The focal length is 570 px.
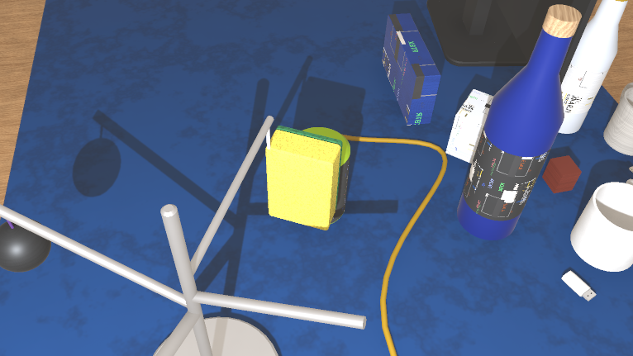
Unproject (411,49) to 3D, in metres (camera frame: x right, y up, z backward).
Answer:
(0.141, 0.191, -0.833)

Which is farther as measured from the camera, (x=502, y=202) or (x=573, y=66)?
(x=573, y=66)

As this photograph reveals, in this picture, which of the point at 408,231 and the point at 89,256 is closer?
the point at 89,256

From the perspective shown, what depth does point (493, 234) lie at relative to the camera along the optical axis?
70.4 cm

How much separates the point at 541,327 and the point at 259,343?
314mm

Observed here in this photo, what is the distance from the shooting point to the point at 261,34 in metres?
1.010

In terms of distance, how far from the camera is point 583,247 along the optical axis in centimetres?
68.7

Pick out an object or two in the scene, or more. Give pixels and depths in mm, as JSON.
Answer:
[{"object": "plug", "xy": [578, 286], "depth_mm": 658}, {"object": "ball", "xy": [18, 248], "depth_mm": 459}, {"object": "mug", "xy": [610, 239], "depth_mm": 649}]

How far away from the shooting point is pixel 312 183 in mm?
585

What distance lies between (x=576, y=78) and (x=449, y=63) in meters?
0.233

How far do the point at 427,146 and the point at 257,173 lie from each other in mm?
250

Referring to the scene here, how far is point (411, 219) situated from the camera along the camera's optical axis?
2.377 feet

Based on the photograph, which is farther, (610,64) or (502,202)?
(610,64)

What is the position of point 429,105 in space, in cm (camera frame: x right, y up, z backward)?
(16.6, 10.7, -83.1)

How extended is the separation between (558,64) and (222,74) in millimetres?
550

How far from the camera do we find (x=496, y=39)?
1002mm

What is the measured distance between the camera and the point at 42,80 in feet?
2.969

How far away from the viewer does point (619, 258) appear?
664mm
